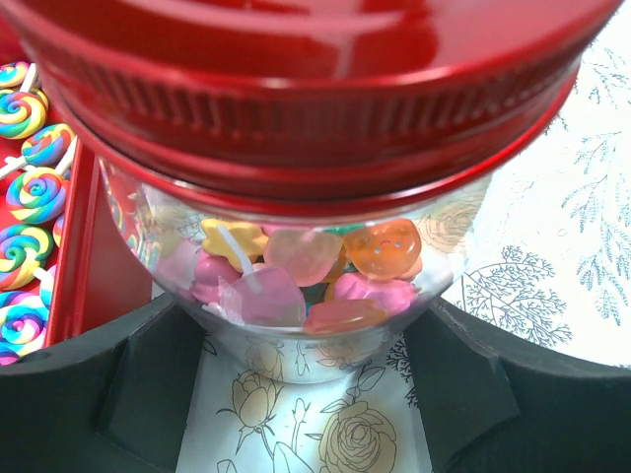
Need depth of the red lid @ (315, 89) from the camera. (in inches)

The estimated depth of the red lid @ (315, 89) from the camera is 1.6 in.

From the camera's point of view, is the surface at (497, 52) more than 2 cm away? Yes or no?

Yes

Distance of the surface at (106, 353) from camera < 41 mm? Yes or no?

No

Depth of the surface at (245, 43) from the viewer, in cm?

In camera coordinates, the surface at (245, 43) has a depth of 4.0 cm.

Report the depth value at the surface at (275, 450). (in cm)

Relative to the camera, the surface at (275, 450) sits at a depth of 8.8 cm.

